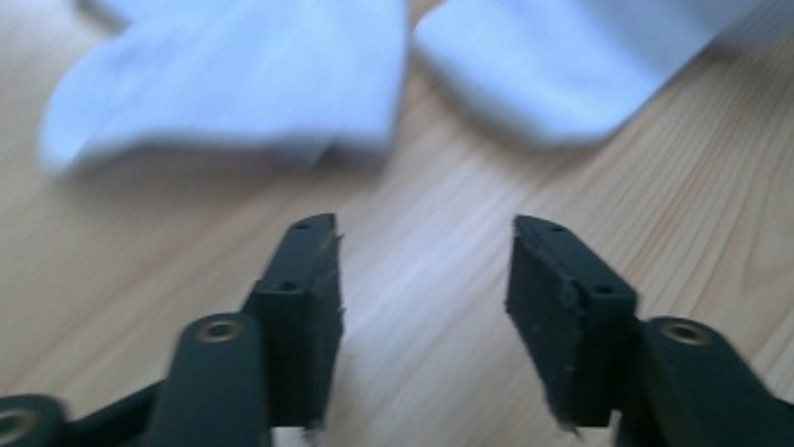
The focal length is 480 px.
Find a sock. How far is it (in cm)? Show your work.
Pixel: (270, 76)
Opposite edges: (59, 88), (401, 78)
Apparent size = sqrt((401 - 59)^2 + (88 - 78)^2) = 342 px
Actual size ≈ 11.5 cm
Distance = focal length * actual size / apparent size = 480 * 11.5 / 342 = 16.1 cm
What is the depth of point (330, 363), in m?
0.09
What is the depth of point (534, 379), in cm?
13.3
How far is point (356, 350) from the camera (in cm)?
13.4
